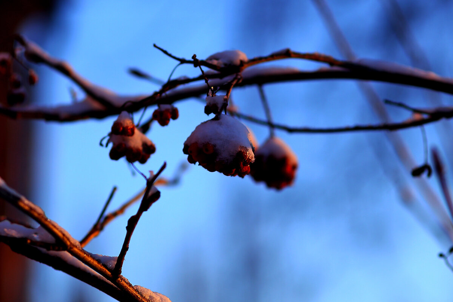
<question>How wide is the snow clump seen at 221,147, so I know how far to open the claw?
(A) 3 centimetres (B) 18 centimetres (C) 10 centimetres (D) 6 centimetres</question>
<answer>(D)</answer>
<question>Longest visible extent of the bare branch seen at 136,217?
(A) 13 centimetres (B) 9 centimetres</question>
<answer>(B)</answer>
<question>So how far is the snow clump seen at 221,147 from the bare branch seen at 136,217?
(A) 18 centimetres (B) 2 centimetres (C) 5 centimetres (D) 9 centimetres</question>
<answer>(D)</answer>
